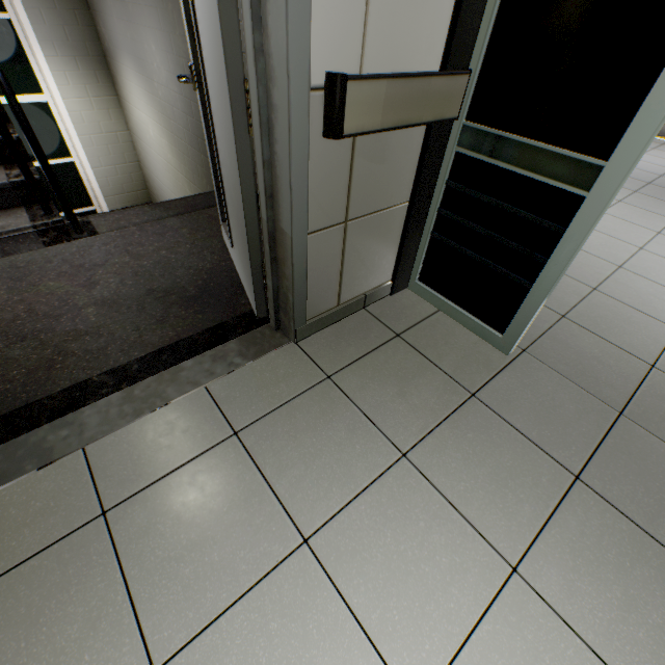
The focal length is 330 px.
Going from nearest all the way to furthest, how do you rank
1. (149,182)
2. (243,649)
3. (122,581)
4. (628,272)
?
(243,649)
(122,581)
(628,272)
(149,182)

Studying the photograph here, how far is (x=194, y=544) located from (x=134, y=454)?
1.45 feet

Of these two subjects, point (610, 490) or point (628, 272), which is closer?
point (610, 490)

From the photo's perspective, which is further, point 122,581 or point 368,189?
point 368,189

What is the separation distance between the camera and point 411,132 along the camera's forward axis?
57.1 inches

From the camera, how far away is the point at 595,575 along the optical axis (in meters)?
1.12

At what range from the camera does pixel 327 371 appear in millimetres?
1665

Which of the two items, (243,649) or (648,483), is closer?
(243,649)

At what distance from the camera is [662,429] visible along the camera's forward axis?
1550mm

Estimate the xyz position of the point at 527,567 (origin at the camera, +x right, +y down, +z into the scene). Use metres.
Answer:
(0.66, 0.80, 1.12)

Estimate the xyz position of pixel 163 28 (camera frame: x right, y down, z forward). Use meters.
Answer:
(-1.63, -2.93, 3.21)

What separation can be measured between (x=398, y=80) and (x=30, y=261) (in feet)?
7.94

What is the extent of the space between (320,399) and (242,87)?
4.10ft

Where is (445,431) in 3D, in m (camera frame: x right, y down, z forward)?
(0.50, 0.44, 1.47)

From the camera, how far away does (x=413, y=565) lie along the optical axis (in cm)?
111

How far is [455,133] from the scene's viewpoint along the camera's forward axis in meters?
1.55

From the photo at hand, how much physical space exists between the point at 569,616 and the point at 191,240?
2755 millimetres

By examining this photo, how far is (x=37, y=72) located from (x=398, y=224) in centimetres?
642

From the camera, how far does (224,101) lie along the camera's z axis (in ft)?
4.06

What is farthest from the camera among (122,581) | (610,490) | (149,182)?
(149,182)

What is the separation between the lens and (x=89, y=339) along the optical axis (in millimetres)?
1711

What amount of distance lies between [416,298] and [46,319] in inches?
83.0

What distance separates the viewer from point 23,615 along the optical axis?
3.14 ft
